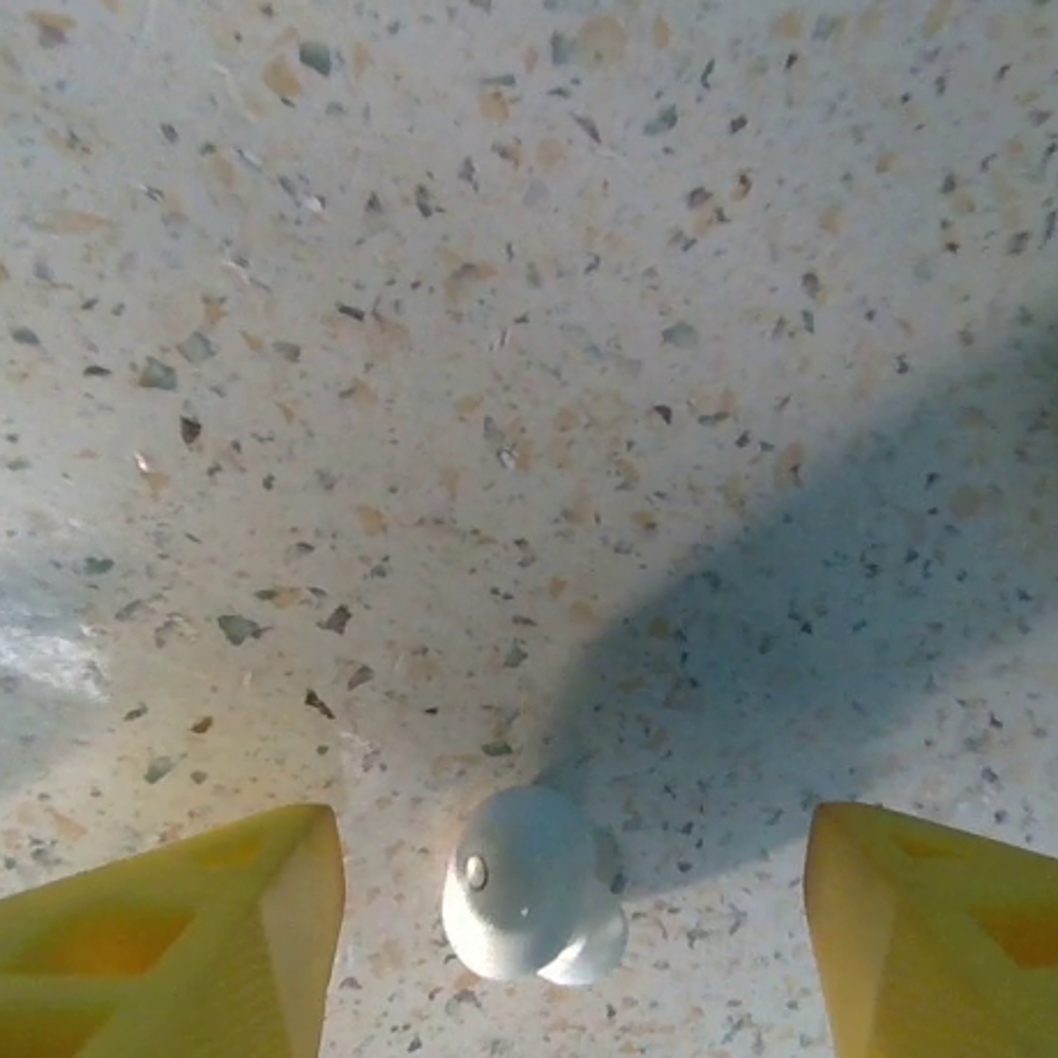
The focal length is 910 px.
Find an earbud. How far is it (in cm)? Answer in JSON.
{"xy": [531, 883], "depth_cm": 9.4}
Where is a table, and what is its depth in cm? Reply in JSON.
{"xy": [512, 300], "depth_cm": 8.8}
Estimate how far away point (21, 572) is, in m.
0.086
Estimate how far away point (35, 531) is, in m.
0.085
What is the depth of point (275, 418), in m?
0.087
